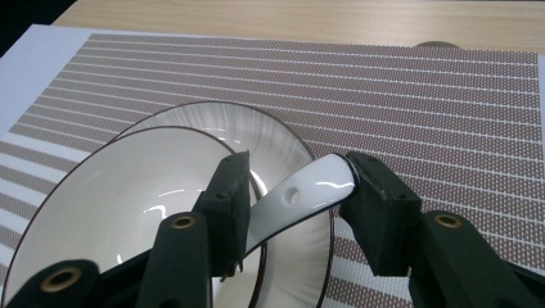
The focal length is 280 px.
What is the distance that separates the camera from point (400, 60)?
0.726ft

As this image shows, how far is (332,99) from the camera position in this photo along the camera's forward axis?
218 millimetres

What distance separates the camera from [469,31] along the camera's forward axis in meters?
0.249

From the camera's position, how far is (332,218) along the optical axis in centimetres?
14.1

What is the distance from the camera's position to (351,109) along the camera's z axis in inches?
8.24

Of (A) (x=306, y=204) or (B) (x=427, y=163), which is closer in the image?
(A) (x=306, y=204)

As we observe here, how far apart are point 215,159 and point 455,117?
162 mm

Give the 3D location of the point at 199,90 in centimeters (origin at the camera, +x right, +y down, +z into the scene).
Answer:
(-6.6, -6.0, 25.7)

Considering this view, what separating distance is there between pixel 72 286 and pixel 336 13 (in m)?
0.323

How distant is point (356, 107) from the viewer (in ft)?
0.688

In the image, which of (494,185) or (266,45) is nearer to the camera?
(494,185)

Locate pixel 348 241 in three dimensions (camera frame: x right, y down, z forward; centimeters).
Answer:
(4.6, 5.1, 16.4)

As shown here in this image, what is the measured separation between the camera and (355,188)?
88 millimetres

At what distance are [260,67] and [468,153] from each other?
17.5cm

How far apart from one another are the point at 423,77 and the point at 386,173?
0.528 feet

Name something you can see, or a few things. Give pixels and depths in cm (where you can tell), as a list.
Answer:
- white ceramic spoon (302, 193)
- small white bowl (130, 193): 15.7 cm
- dark-rimmed plate (257, 128): 18.9 cm

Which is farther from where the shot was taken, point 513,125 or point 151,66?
point 151,66

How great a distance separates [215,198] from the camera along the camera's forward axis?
0.073 m
